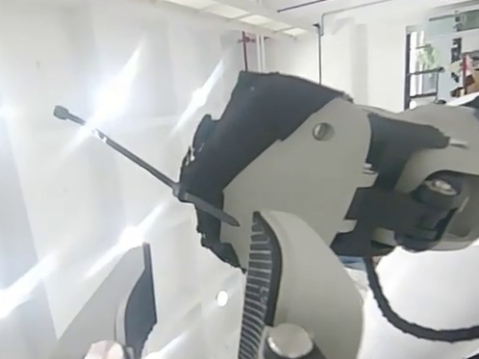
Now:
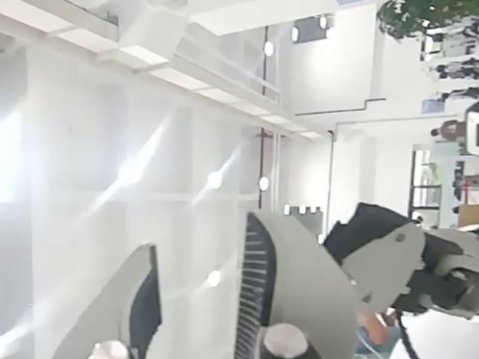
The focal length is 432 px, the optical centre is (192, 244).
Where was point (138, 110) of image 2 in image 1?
[105, 31]
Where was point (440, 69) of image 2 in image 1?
out of view
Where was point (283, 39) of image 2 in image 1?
out of view
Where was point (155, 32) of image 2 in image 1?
out of view
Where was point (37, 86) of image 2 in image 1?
out of view
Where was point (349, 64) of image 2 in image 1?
out of view
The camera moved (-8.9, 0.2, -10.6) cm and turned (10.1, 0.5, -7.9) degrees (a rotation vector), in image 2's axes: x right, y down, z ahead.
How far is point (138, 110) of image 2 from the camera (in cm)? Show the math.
Same point in image 1: (105, 31)
Lens distortion: small
Corrected for the turn = (105, 31) rotated by (-10.1, -0.5, 7.9) degrees = (130, 109)
Parallax in x = 130 - 138 = -8 px, too small to triangulate
Estimated depth ≈ 604.0 cm
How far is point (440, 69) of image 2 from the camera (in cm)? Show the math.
Same point in image 1: out of view, so can't triangulate
Estimated depth ≈ 616.9 cm
